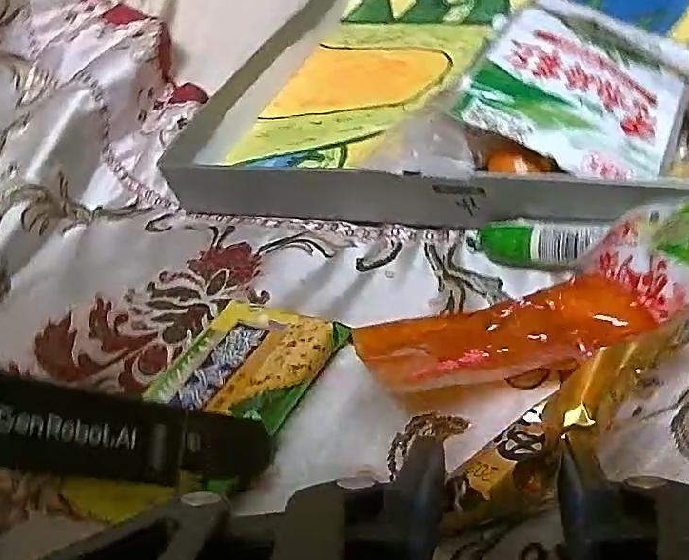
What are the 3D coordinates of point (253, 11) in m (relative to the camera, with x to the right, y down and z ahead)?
(-0.075, -0.199, 0.508)

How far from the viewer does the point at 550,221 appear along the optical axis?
282 mm

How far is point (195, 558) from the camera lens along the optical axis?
7.9cm

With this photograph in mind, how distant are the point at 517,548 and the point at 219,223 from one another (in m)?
0.266

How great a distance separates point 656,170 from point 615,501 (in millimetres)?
225

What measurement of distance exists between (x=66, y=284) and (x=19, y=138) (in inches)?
4.52

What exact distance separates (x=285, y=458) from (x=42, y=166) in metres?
0.265

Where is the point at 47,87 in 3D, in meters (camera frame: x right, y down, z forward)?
(-0.232, -0.142, 0.497)

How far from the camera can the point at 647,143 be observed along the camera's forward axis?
29.0 centimetres

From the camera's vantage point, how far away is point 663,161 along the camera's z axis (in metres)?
0.286

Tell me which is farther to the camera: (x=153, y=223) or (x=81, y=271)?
(x=153, y=223)

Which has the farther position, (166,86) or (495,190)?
(166,86)

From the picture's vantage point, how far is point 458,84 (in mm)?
301

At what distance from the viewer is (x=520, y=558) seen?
0.155m

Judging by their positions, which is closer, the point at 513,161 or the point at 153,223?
the point at 513,161

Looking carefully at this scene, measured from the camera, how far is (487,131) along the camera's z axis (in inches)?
11.31

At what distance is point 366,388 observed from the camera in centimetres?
24.0
